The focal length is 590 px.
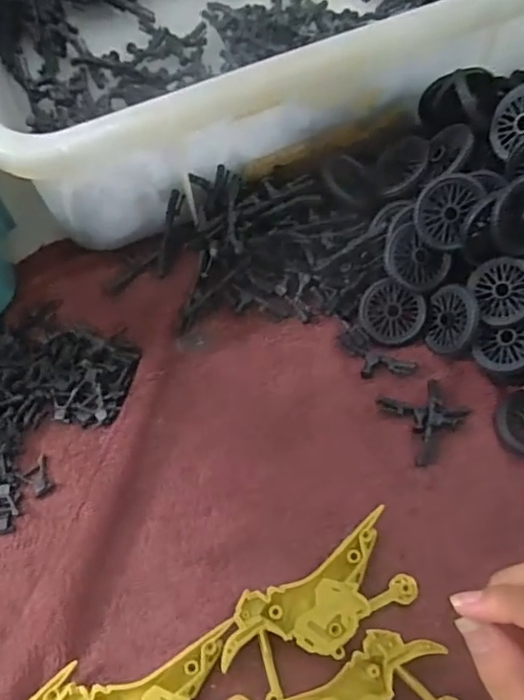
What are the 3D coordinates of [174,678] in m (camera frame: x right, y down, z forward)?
(-0.042, 0.158, 0.262)

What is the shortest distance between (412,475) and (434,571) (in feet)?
0.169

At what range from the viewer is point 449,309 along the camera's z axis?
0.333 m

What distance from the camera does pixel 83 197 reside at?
0.335m

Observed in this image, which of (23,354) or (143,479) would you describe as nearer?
(143,479)

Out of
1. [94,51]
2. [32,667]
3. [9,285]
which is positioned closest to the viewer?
[32,667]

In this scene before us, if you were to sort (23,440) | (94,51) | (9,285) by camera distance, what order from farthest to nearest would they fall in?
(94,51), (9,285), (23,440)

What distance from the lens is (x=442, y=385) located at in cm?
33.2

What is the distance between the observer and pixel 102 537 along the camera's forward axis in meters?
0.294

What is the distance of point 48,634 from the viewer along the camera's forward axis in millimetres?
275

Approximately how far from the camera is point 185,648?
0.269 meters

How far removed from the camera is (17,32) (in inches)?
17.74

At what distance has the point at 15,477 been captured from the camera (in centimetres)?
31.9

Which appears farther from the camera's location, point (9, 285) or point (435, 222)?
point (9, 285)

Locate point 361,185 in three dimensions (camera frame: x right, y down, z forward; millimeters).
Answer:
(60, -93, 366)

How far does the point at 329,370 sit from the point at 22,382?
17.2 centimetres

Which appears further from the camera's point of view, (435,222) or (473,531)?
(435,222)

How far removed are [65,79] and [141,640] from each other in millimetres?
363

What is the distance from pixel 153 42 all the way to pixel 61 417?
0.893ft

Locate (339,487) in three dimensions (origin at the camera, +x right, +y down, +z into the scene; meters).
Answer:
(0.042, 0.076, 0.309)

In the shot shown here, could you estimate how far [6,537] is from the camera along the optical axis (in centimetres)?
30.7

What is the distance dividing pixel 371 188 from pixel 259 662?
10.67 inches

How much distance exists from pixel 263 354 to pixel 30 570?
17.2 centimetres
